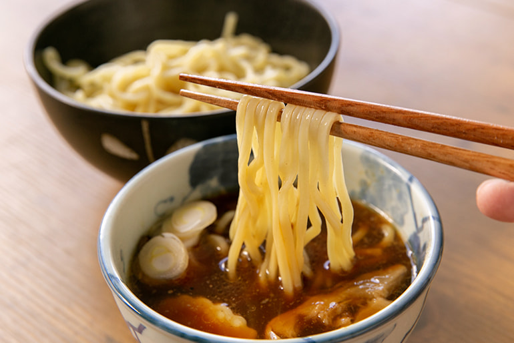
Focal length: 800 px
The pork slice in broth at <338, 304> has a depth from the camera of 0.278 meters.
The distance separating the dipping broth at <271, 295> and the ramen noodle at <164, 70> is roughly 0.153 meters.
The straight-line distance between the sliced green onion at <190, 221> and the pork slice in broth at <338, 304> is 0.070 meters.
